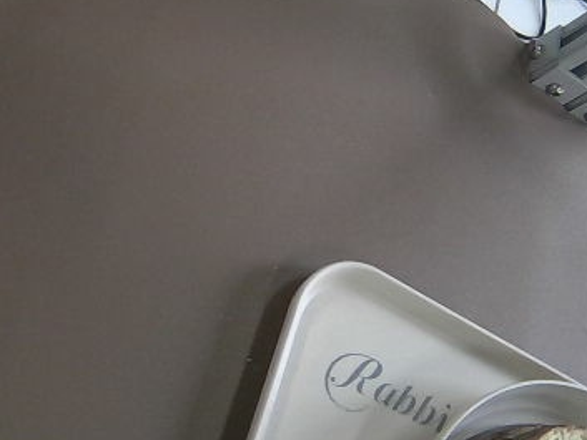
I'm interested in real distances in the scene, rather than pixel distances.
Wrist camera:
1. how far point (2, 77) from point (123, 429)
14 cm
2. how far point (406, 322) from point (355, 25)
15 cm
3. how far point (554, 97) from point (358, 213)
16 cm
4. How far back is point (554, 97) relative to point (406, 322), as seen by the camera?
10 cm
5. How far does the camera sit from point (355, 25)?
37 cm
